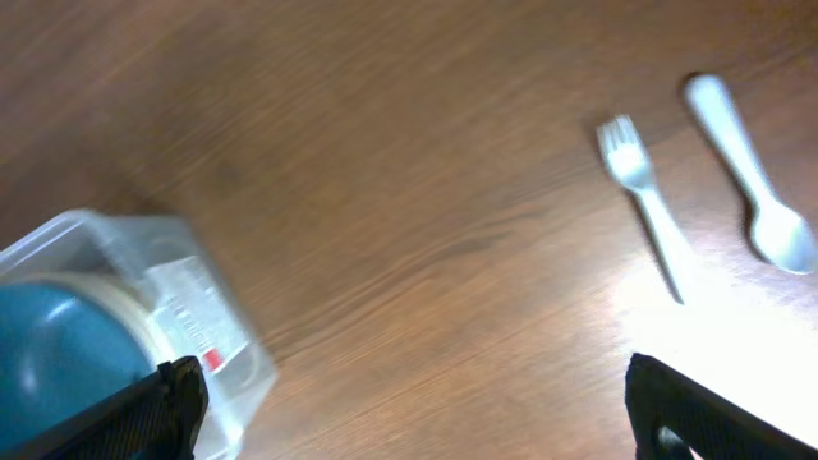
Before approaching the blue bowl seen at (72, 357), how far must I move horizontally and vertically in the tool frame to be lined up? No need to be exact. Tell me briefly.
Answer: Go 28 cm left and 17 cm down.
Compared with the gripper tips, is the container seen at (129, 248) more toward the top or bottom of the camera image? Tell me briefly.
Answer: The container seen at (129, 248) is closer to the top edge than the gripper tips.
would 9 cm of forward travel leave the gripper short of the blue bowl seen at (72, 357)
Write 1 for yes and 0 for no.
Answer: 1
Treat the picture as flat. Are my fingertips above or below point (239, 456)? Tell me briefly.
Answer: The fingertips appear above point (239, 456) in the picture.
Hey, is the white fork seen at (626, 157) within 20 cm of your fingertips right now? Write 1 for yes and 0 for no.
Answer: 0
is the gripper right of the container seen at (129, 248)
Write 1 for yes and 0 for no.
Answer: 1
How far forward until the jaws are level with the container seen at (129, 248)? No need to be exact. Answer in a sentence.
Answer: Counting only the direction the gripper points, the container seen at (129, 248) is ahead of the jaw tips by 16 cm.
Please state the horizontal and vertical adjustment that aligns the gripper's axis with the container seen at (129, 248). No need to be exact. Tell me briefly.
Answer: The gripper should go 18 cm left and 5 cm down.
